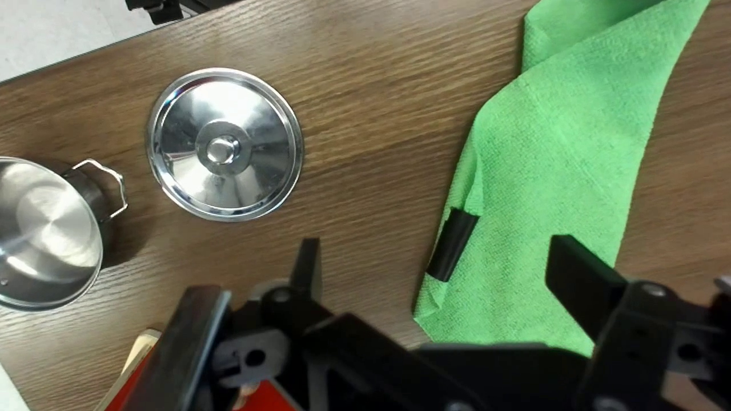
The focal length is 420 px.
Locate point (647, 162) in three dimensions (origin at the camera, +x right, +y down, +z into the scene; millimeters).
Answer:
(185, -29, 277)

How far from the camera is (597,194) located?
10.52 inches

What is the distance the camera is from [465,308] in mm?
299

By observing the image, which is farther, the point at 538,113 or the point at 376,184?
the point at 376,184

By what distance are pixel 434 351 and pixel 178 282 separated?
259 mm

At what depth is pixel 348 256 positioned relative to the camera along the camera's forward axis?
297mm

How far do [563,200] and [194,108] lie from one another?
0.797 feet

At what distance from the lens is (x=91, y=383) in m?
0.33

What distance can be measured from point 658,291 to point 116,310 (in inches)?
13.03

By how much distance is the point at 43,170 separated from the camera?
0.899ft

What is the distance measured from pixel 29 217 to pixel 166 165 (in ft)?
0.35

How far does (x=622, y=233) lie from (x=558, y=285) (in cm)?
15.2

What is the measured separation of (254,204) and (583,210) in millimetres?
217

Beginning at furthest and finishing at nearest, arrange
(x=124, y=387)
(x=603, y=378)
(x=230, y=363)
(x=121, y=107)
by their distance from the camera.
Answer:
1. (x=121, y=107)
2. (x=124, y=387)
3. (x=230, y=363)
4. (x=603, y=378)

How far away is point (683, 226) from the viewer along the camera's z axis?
290 millimetres

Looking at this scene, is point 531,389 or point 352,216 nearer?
point 531,389

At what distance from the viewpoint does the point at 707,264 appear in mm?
298

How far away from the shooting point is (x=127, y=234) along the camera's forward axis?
291 millimetres

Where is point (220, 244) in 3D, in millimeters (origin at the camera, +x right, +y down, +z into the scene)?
(-102, 26, 294)

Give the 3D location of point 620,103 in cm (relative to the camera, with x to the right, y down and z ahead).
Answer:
(14.5, -5.9, 23.9)

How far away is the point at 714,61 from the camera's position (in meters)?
0.26

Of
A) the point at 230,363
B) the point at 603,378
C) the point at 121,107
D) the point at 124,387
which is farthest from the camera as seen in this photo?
the point at 121,107
